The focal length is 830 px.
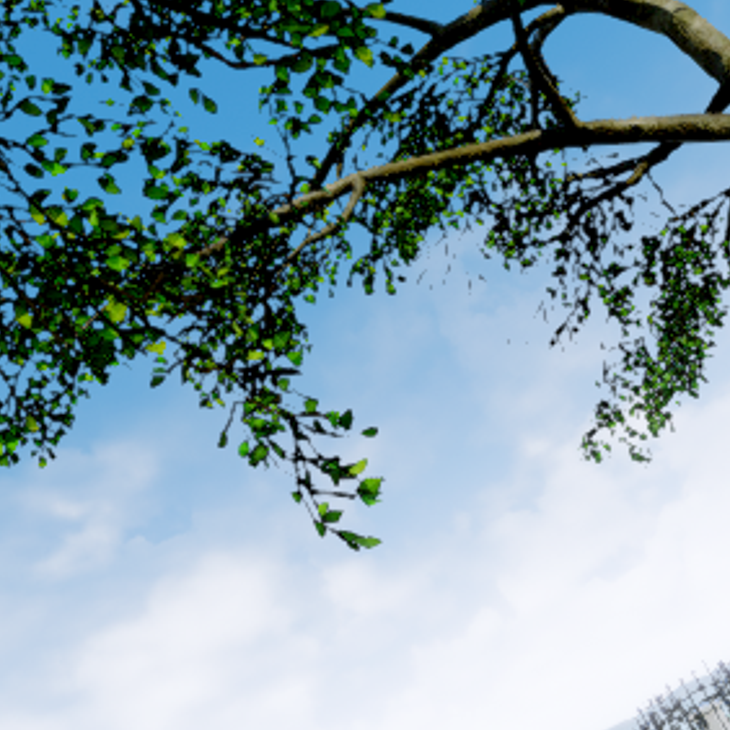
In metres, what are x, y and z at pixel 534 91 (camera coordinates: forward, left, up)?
(29.87, -6.08, 9.08)

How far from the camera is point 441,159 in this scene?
19.7m

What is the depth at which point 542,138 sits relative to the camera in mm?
19242

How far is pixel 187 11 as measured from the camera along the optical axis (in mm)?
9463

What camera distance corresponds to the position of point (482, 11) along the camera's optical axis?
23354mm

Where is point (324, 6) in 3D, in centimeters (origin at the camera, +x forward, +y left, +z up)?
(915, 29, 345)

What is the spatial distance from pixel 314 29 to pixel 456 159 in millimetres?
10190

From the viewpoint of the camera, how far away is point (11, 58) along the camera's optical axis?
968cm

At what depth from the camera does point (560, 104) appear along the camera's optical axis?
18873mm

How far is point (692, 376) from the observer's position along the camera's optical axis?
78.6 feet

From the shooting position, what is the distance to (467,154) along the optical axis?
19.6 m

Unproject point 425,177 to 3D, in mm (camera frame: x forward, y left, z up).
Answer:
(23721, -1872, 4873)

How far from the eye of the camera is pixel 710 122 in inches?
701
